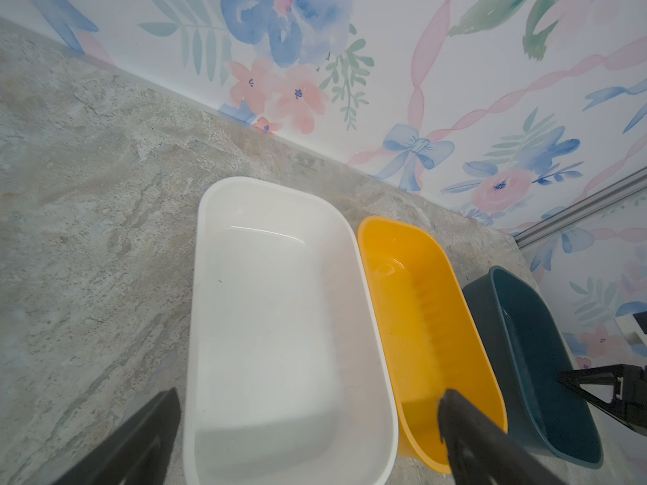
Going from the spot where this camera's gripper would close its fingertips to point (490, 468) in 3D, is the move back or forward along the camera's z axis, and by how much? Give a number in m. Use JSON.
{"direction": "back", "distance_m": 0.023}

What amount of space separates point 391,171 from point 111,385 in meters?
0.515

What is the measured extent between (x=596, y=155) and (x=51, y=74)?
2.915 feet

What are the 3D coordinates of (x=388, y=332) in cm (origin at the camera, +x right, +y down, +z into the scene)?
(8.2, 10.8, 34.9)

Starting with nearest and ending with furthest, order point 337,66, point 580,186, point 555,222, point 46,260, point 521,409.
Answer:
point 46,260, point 521,409, point 337,66, point 580,186, point 555,222

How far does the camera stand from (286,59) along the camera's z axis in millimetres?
362

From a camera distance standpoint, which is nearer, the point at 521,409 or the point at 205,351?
the point at 205,351

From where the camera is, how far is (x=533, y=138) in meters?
0.530

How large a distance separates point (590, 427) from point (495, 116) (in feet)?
1.480

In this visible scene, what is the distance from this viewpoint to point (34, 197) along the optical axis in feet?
0.691

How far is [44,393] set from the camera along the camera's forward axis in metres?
0.164

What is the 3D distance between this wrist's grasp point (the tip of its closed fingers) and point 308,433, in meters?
0.180

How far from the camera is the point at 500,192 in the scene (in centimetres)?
64.2

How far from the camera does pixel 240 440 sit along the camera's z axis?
0.685ft

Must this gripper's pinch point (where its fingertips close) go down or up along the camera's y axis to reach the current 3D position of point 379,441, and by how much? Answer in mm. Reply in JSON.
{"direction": "down", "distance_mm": 89}

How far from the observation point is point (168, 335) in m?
0.217

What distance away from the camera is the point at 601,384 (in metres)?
0.388

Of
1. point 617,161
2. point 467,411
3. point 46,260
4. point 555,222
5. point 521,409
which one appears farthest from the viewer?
point 555,222

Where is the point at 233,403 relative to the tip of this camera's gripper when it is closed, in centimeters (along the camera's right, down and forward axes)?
(-6.8, 7.2, 12.6)

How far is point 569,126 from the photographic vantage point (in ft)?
1.698

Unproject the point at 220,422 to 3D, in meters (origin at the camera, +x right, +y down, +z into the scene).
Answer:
(-0.082, 0.133, 0.207)

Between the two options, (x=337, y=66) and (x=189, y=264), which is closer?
(x=189, y=264)

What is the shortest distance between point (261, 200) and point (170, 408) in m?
0.215

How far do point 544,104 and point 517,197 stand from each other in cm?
23.8

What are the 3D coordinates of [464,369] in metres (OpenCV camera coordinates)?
(0.166, 0.141, 0.329)

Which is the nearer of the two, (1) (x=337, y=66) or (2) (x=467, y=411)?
(2) (x=467, y=411)

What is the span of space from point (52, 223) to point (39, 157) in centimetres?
6.5
